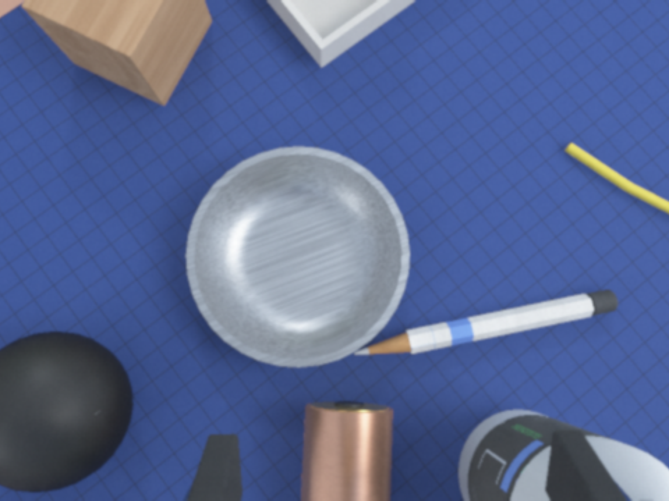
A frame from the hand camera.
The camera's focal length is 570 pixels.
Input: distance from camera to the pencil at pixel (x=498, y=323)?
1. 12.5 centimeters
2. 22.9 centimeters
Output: 2
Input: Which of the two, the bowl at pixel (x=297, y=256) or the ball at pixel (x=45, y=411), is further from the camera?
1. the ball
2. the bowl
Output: 2
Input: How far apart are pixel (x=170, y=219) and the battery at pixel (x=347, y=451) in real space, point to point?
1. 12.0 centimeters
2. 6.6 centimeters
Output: 1
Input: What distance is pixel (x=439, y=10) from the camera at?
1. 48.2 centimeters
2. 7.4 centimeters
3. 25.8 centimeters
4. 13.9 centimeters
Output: 3
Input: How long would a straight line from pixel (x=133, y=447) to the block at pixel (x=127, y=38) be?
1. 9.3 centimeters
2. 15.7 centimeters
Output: 2
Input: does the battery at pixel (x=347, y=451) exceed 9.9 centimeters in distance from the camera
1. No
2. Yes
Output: 2
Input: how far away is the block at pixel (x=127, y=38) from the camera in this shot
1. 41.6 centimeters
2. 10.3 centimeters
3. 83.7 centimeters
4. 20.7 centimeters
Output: 4
